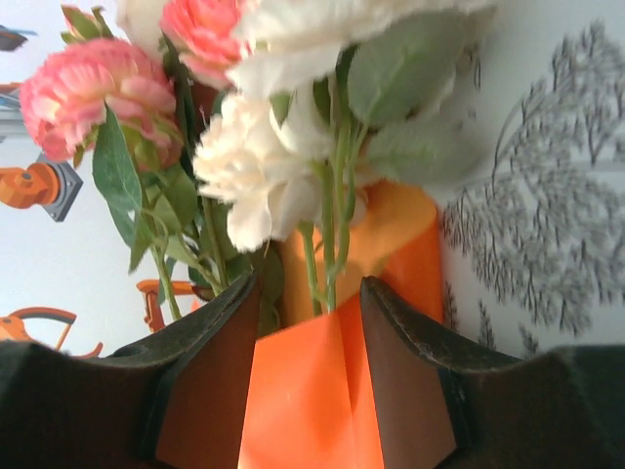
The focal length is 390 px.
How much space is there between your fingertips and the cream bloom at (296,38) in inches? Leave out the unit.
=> 3.3
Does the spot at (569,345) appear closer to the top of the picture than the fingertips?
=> Nope
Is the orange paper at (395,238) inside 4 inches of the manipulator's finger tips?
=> Yep
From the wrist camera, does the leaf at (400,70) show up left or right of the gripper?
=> right
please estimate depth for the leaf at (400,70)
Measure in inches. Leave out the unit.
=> 3.9
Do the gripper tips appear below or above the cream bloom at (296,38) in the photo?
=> Below
